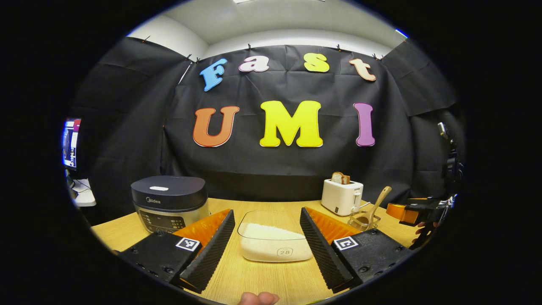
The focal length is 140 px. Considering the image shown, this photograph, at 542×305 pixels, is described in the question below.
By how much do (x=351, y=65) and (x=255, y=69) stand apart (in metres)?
0.681

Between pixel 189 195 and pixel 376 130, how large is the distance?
2.844 feet

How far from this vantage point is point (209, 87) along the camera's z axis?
80.3 centimetres

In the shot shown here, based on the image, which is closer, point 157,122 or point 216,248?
point 216,248

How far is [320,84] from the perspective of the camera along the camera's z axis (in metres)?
0.667

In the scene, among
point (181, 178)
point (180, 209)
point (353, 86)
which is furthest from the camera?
point (353, 86)

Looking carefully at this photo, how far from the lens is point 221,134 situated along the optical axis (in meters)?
0.748

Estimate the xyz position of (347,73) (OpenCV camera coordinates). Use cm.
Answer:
(50.5, -59.2, 62.2)

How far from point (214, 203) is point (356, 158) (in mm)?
815

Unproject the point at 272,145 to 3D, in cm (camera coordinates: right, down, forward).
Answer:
(1.1, -4.8, 70.3)

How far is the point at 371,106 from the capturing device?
0.573 m

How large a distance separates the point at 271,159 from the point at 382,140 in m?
0.641

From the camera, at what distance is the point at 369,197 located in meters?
0.549

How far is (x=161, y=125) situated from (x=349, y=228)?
110.0cm

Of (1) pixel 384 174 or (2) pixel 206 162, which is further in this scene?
(2) pixel 206 162

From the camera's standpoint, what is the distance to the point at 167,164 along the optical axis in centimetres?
73.3

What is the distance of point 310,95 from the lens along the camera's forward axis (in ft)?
2.221

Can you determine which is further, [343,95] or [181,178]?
[343,95]

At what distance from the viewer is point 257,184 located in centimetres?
70.2

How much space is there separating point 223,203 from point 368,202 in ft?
2.566

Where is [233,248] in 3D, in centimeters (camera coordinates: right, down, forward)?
(-10.3, 29.9, 27.3)

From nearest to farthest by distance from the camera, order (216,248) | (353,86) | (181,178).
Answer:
(216,248) → (181,178) → (353,86)

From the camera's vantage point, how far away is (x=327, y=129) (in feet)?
2.140
